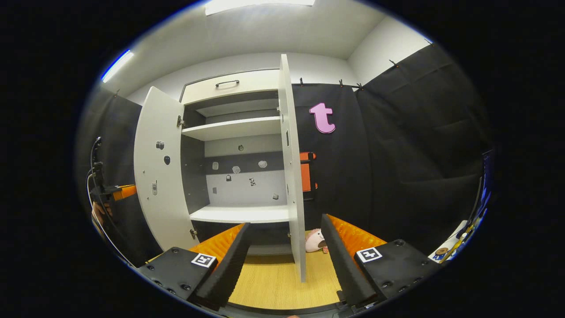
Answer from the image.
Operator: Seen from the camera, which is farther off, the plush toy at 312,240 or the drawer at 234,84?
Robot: That's the plush toy.
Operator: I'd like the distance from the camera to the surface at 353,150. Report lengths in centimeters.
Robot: 96.4 centimeters or so.
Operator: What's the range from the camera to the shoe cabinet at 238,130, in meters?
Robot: I'd say 0.628 meters.
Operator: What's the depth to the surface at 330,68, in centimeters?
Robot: Somewhere near 133.2 centimeters.
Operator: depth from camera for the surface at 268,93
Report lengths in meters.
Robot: Roughly 0.547 meters.
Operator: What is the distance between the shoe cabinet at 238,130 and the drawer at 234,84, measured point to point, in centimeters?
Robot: Estimated: 24.9 centimeters.
